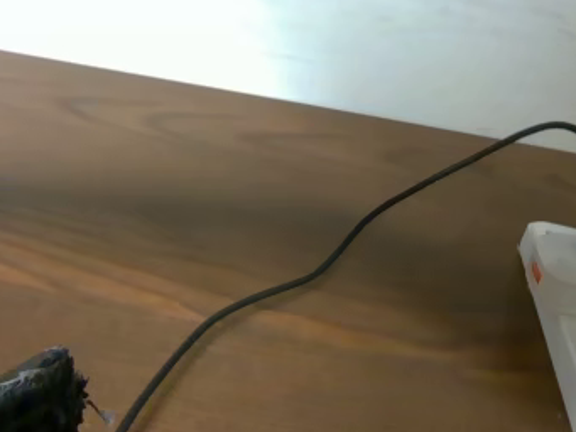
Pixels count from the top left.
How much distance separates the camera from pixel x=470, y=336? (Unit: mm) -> Estimated at 339 mm.
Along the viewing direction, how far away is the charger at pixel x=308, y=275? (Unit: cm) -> Depth: 37.2 cm.
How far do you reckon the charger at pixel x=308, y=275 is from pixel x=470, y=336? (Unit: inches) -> About 4.4 in.
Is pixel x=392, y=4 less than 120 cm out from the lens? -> Yes
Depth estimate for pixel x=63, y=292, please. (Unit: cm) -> Around 34.4 cm.
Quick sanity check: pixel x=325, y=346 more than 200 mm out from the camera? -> Yes
